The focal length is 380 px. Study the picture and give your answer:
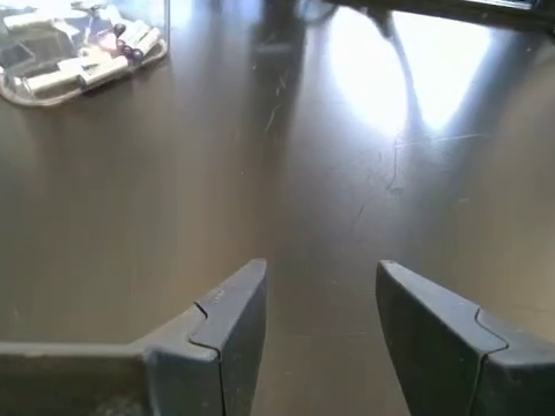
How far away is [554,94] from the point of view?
1.272 ft

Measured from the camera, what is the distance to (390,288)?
0.298ft

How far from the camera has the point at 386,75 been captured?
0.38m

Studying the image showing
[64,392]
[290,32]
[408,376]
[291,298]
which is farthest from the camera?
[290,32]

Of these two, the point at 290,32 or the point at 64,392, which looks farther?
the point at 290,32

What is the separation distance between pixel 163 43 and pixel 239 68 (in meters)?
0.08

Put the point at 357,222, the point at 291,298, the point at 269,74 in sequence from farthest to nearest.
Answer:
the point at 269,74, the point at 357,222, the point at 291,298

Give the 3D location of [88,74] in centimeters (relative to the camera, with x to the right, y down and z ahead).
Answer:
(-15.0, -10.6, 29.7)

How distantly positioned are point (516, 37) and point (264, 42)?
1.106 feet

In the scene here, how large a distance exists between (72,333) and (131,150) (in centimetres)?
13.3

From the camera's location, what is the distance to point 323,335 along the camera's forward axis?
188 mm

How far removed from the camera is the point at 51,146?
0.26 meters

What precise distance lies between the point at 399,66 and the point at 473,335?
38.5cm

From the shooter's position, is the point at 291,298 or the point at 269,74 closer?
the point at 291,298

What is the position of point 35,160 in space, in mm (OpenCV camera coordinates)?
(-161, -32, 247)

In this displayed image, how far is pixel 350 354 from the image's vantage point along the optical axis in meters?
0.18

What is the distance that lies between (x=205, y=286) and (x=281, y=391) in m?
0.07

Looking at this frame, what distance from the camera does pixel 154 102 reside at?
0.30 metres

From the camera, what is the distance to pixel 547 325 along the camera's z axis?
20.4cm

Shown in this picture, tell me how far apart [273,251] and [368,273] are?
56 millimetres

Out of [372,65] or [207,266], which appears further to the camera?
[372,65]

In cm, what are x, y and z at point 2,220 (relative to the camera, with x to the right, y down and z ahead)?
(-15.8, 0.7, 21.3)

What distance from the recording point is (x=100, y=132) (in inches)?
10.71
